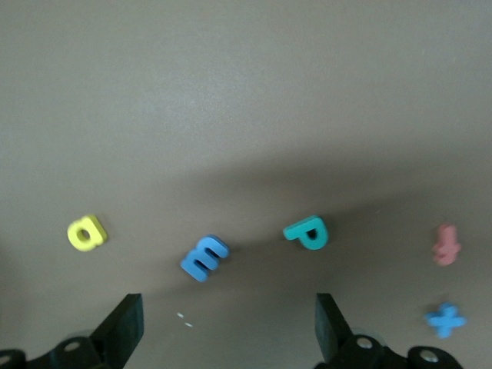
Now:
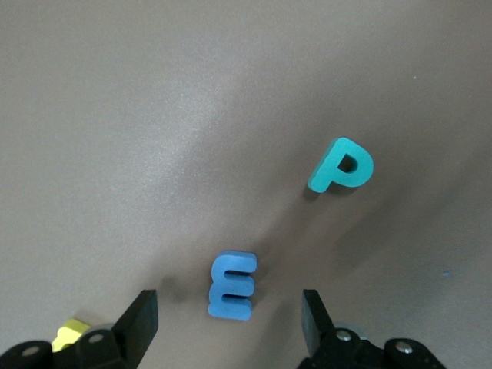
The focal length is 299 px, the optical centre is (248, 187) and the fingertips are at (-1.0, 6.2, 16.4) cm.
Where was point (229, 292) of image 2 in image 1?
[200, 260]
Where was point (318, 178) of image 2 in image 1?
[291, 231]
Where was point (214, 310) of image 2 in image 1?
[184, 264]
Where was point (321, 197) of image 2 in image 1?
[286, 241]
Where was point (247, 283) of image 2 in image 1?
[214, 261]
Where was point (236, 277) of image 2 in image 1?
[209, 254]
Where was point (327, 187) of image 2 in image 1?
[293, 239]
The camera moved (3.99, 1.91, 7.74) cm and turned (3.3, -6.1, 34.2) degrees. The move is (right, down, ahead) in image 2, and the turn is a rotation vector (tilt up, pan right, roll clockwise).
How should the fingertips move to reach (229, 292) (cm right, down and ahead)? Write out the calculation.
Match in image 1: (200, 260)
Lens distortion: small
With the camera's turn undone = (200, 260) rotated by (-3.3, 6.1, -34.2) degrees = (285, 283)
Shift in x = 285 − 229 = 56 px
Pixels from centre = 285 − 248 = 37 px
Depth = (focal length × move right − pixels from centre × move ahead) / shift = (299 × 3.99 − 37 × 7.74) / 56 = (1193.01 − 286.38) / 56 = 906.63 / 56 = 16.2 cm
Right of the camera = (x − centre x) × depth / focal length = (229 − 248) × 16.2 / 299 = -1.0 cm
Down from the camera = (y − centre y) × depth / focal length = (292 − 187) × 16.2 / 299 = 5.7 cm
Offset = (right, down, depth) − fingertips = (-1.0, 5.7, 16.2) − (-1.0, 6.2, 16.4) = (0.0, -0.5, -0.2) cm
Between the fingers? yes
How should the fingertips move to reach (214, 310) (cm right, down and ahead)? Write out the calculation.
Match in image 1: (184, 264)
Lens distortion: small
With the camera's turn undone = (184, 264) rotated by (-3.3, 6.1, -34.2) degrees = (274, 295)
Shift in x = 274 − 214 = 60 px
Pixels from centre = 274 − 248 = 26 px
Depth = (focal length × move right − pixels from centre × move ahead) / shift = (299 × 3.99 − 26 × 7.74) / 60 = (1193.01 − 201.24) / 60 = 991.77 / 60 = 16.5 cm
Right of the camera = (x − centre x) × depth / focal length = (214 − 248) × 16.5 / 299 = -1.9 cm
Down from the camera = (y − centre y) × depth / focal length = (310 − 187) × 16.5 / 299 = 6.8 cm
Offset = (right, down, depth) − fingertips = (-1.9, 6.8, 16.5) − (-1.0, 6.2, 16.4) = (-0.9, 0.6, 0.1) cm
Between the fingers? yes
